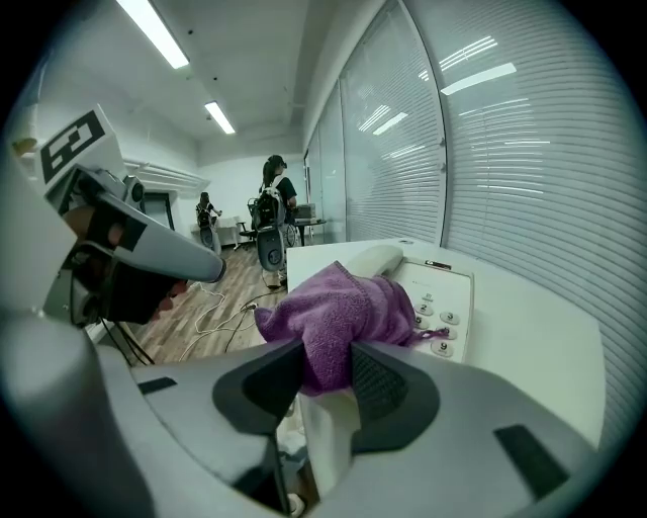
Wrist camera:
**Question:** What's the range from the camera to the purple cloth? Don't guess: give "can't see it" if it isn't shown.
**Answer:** 10.0 centimetres

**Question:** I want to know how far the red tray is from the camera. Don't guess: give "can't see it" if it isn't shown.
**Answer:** can't see it

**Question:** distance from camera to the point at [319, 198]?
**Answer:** 258.8 centimetres

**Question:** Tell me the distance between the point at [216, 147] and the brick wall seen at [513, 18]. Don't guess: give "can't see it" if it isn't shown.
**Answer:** can't see it

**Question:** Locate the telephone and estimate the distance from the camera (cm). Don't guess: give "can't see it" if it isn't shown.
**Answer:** [429, 286], 16.8 centimetres

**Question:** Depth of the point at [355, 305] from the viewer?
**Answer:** 10.5 centimetres

